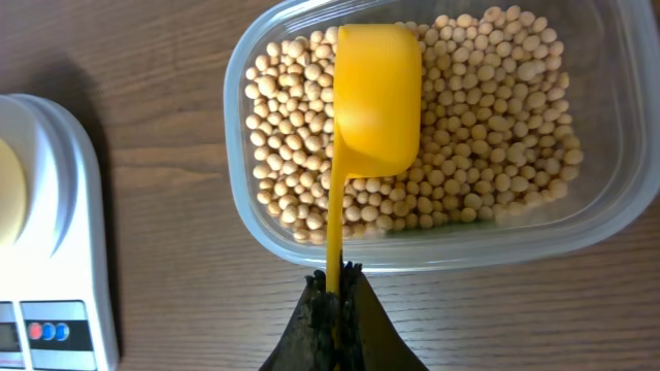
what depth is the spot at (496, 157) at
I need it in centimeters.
Approximately 15 cm.
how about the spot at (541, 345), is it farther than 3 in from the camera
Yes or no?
Yes
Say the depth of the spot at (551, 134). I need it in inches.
It's about 6 in away.
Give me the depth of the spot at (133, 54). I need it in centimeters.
I'd estimate 26 cm.
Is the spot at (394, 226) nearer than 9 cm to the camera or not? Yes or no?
No
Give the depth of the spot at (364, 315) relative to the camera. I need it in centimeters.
7 cm.
